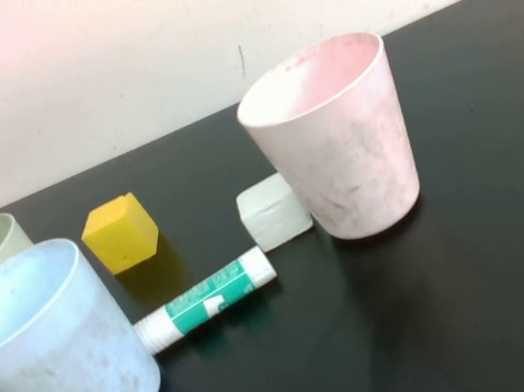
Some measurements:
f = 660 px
Measured in real life, the longer item of the pink cup at column 323, row 115 and the green label at column 228, row 285 is the pink cup.
To reach the pink cup at column 323, row 115, the green label at column 228, row 285 would have to move horizontally in the image, toward the right.
Sliding the pink cup at column 323, row 115 over to the green label at column 228, row 285 would move it in the image in this vertical direction: down.
